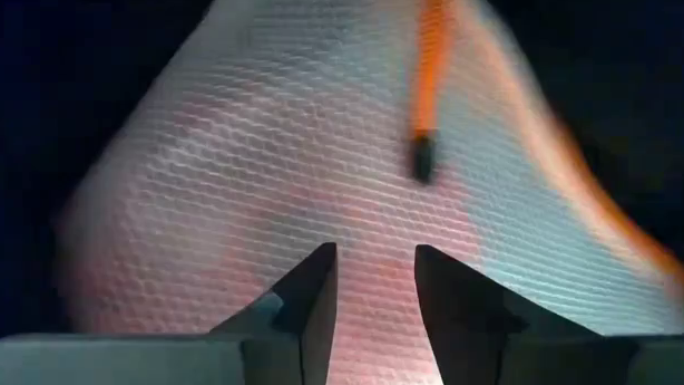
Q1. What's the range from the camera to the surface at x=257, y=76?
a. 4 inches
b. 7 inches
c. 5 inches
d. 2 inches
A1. c

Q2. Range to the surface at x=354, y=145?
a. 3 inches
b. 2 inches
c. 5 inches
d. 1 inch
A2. c

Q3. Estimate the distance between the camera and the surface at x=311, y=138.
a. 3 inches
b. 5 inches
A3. b

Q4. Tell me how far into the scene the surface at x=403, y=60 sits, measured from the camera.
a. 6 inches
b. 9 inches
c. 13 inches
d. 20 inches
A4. a

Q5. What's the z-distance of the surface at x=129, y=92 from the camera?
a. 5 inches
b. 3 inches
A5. a

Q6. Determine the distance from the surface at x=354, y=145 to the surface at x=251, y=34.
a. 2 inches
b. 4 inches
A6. a

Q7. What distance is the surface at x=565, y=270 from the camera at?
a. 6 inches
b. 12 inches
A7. a

